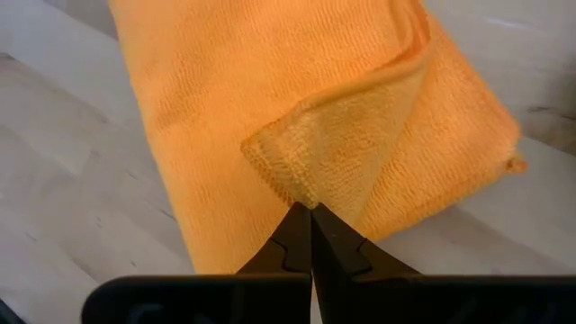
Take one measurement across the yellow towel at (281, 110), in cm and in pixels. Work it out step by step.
Physical size ≈ 15.8 cm
Edges: (149, 141), (470, 68)
Size in the image = √((470 - 149)² + (141 - 68)²) = 329 px
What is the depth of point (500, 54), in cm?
12.5
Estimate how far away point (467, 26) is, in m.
0.130
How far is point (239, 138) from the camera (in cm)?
14.3
